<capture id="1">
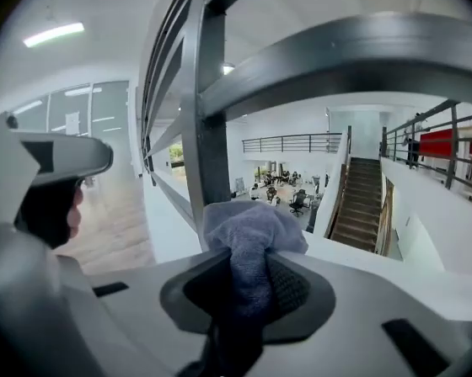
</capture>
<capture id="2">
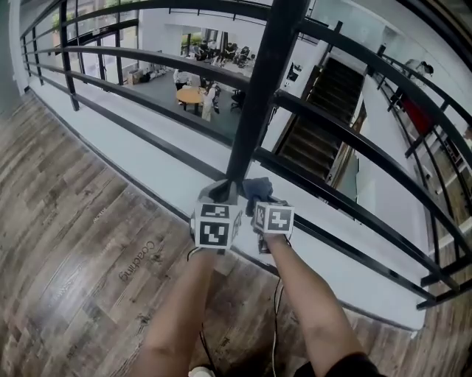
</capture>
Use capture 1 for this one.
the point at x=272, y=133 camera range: 6.8 m
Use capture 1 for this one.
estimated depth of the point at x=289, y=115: 5.8 m
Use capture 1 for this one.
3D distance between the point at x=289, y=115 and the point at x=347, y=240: 6.2 m
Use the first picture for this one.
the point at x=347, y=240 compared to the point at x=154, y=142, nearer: The point at x=347, y=240
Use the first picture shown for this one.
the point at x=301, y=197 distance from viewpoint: 5.6 m
